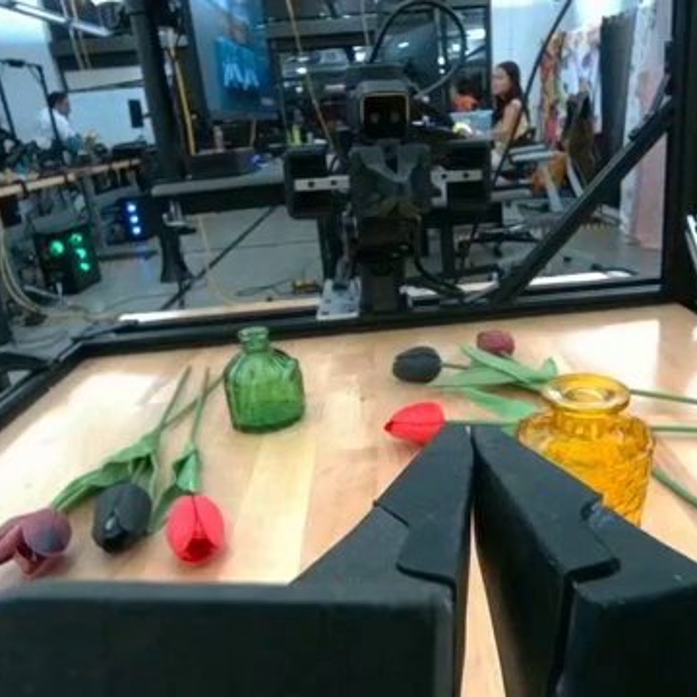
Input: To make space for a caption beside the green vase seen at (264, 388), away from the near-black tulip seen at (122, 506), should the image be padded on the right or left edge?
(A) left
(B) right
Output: (B)
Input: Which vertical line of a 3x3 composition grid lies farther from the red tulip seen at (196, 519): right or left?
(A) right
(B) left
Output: (A)
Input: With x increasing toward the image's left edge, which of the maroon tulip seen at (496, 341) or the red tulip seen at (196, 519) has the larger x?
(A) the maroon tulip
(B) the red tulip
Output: (B)
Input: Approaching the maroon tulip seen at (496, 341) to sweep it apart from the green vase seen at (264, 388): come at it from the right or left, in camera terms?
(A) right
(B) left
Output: (B)
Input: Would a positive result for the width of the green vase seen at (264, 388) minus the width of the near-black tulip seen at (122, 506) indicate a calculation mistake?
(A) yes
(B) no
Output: (B)
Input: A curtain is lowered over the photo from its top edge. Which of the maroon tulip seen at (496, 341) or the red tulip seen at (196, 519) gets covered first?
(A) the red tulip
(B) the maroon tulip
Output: (B)
